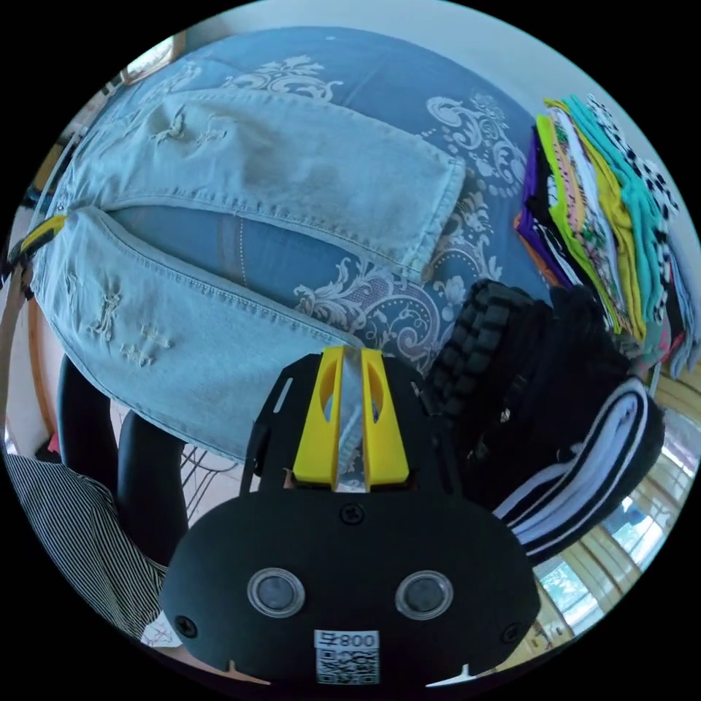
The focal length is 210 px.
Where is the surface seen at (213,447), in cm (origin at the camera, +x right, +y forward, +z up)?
(-19.5, 23.1, -12.6)

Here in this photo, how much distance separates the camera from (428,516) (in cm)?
4.3

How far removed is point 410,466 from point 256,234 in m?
0.242

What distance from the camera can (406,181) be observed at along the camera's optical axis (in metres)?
0.186

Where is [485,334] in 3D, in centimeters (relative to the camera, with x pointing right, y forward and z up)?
(12.5, 17.0, 2.2)

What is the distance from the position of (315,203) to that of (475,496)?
319 mm

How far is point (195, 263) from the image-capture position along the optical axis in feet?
0.591

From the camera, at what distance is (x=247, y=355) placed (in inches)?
8.36

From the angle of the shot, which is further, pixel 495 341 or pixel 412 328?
pixel 412 328

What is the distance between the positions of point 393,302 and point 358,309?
4.1 cm

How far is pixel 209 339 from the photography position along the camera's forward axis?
0.661 ft

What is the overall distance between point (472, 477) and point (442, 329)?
6.58 inches

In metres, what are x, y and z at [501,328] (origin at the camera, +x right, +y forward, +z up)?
(0.141, 0.166, 0.027)

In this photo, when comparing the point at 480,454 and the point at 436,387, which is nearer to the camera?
the point at 480,454

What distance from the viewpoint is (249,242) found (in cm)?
18.5

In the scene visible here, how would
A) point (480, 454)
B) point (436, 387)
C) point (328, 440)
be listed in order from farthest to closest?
point (436, 387) > point (480, 454) > point (328, 440)

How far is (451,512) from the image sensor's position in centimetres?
4.4

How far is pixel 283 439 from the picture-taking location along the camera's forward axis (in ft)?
0.225

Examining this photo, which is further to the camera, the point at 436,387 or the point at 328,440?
the point at 436,387

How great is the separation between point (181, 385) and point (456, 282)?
0.367 meters

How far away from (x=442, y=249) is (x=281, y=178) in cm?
19.7

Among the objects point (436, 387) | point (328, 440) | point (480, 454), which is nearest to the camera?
point (328, 440)

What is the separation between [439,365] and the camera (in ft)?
0.720
